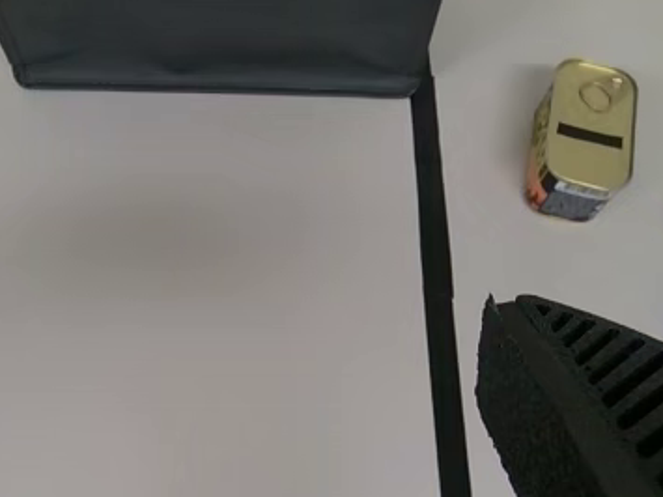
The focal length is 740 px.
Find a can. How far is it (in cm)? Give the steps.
Pixel: (585, 122)
Endpoints: (574, 219), (591, 65)
Span in the image = √((591 − 574)² + (219 − 65)²) = 155 px
True span ≈ 10.7 cm
Distance = focal length × true span ÷ span in the image = 740 × 10.7 ÷ 155 = 51.1 cm
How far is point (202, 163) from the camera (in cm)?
51.1
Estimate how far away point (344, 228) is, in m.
0.492
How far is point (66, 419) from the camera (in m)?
0.435
